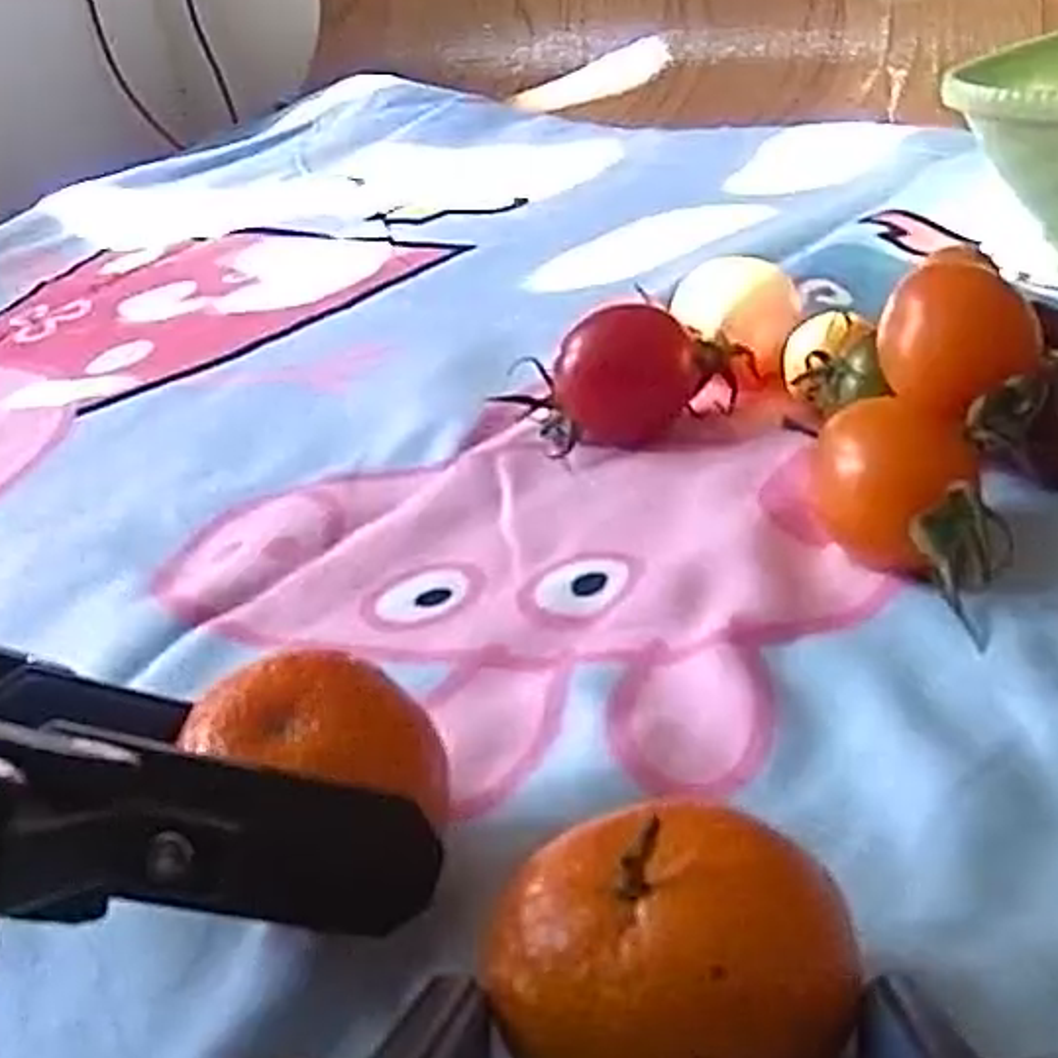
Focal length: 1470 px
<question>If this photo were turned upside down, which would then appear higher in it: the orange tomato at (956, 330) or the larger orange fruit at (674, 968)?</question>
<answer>the larger orange fruit</answer>
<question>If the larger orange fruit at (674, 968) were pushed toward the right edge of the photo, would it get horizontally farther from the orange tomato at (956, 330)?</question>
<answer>no</answer>
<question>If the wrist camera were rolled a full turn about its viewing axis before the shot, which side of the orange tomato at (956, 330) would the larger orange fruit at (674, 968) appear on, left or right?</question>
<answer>left</answer>
